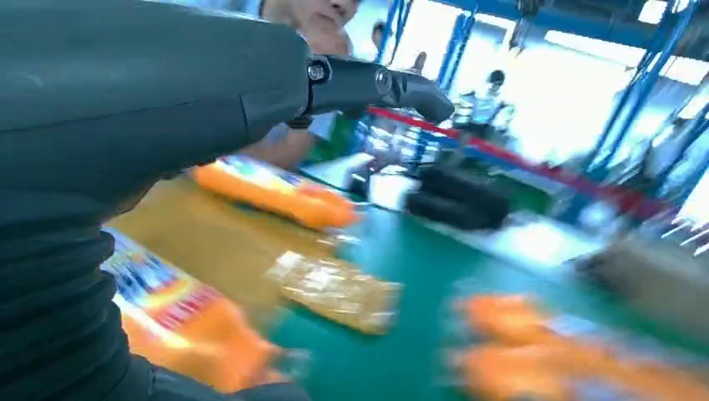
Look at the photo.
Compare the depth of point [331, 199] and point [304, 382]. Which is farther? Point [331, 199].
In this image, is point [361, 210] over 1000 millimetres away from the camera? Yes or no? no
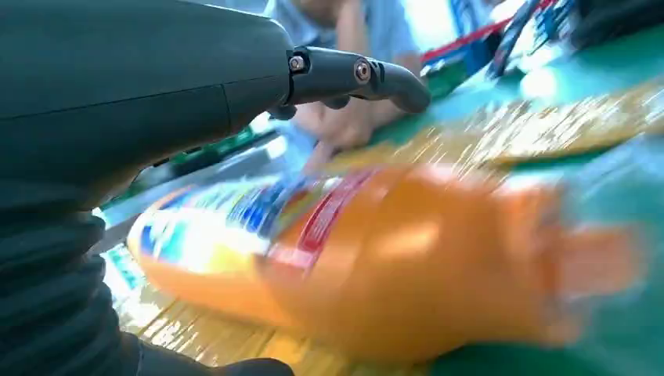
In this image, is point [583, 46] over 300 millimetres away from the camera? Yes or no? yes
